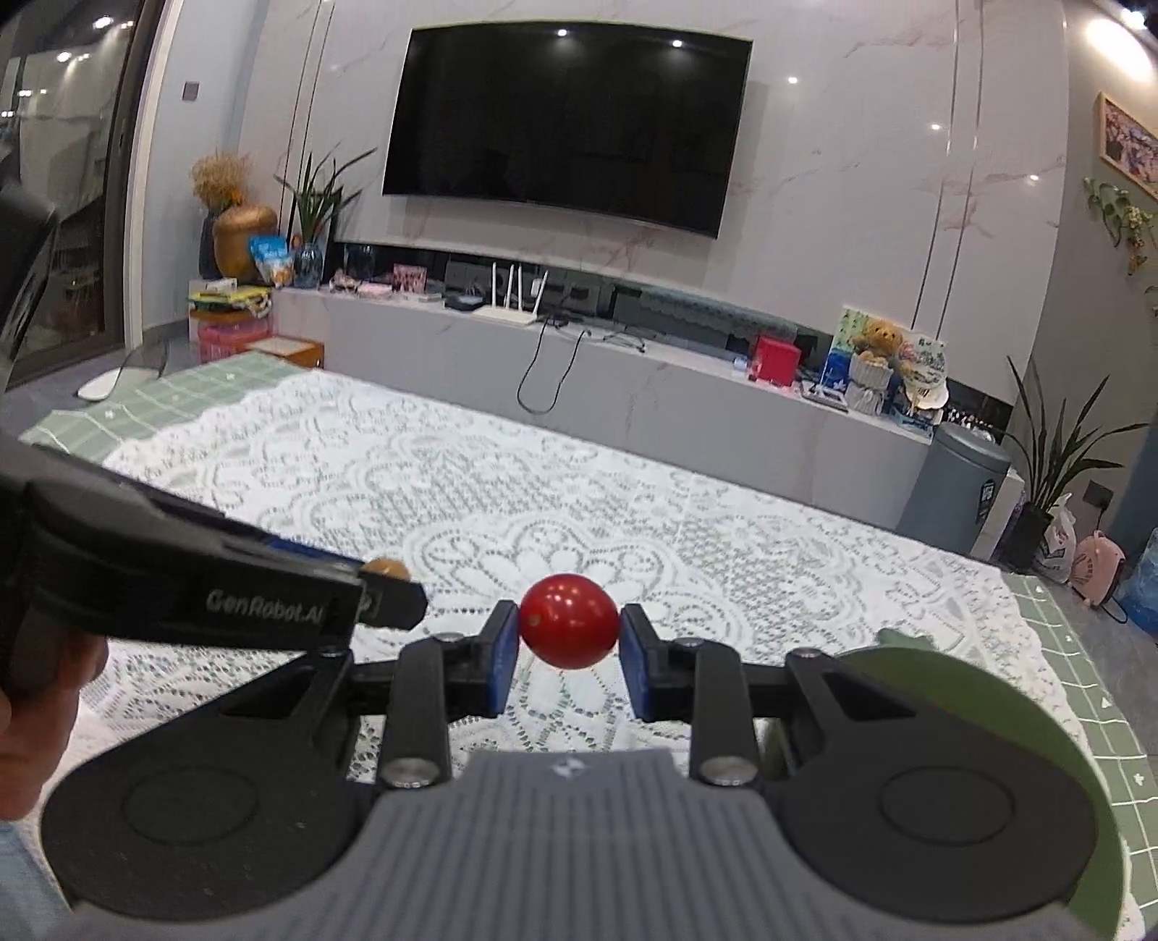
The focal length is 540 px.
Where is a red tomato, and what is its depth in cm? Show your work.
Location: (569, 619)
Edge pixels: (533, 585), (603, 656)
Span in the image = sqrt((603 - 533)^2 + (656 - 585)^2) = 100 px
Physical span: about 2.7 cm
Distance = focal length * physical span / span in the image = 540 * 2.7 / 100 = 14.6 cm
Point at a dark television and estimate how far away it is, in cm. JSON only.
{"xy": [613, 119], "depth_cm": 140.7}
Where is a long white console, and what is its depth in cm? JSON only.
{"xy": [677, 406], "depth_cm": 155.8}
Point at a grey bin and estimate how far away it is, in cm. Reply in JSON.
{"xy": [962, 475], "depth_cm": 114.7}
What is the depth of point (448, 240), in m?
1.82
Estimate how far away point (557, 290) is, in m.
1.76
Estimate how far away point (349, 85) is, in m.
1.63
